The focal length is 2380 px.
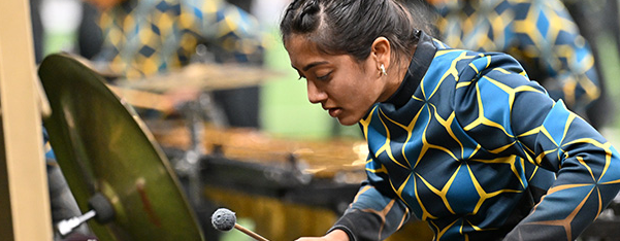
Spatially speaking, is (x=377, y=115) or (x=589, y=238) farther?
(x=589, y=238)

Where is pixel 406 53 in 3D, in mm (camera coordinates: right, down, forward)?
(199, -139, 4897)

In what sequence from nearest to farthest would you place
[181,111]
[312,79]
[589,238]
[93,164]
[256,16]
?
[93,164] < [312,79] < [589,238] < [181,111] < [256,16]

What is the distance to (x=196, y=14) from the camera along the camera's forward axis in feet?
45.6

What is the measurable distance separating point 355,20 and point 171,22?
934cm

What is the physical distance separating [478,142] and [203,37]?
9533 millimetres

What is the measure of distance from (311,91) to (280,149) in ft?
21.9

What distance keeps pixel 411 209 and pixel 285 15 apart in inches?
20.8

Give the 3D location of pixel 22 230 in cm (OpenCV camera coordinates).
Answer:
(-40, 15, 327)

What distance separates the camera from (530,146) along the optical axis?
444 cm

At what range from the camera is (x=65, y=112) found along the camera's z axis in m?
4.16

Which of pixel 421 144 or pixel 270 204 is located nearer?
pixel 421 144

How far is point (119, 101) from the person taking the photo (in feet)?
12.3

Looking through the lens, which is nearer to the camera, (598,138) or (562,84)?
(598,138)

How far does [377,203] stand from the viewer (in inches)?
204

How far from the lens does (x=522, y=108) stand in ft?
14.6

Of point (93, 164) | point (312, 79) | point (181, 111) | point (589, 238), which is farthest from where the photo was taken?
point (181, 111)

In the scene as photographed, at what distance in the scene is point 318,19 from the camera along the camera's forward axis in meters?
4.73

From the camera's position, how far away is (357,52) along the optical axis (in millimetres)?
4765

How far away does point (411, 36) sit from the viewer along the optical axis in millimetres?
4944

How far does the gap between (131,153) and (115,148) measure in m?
0.09

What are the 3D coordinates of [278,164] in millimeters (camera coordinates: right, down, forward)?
(-141, 193, 10470)

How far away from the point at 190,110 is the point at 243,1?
9.22 metres
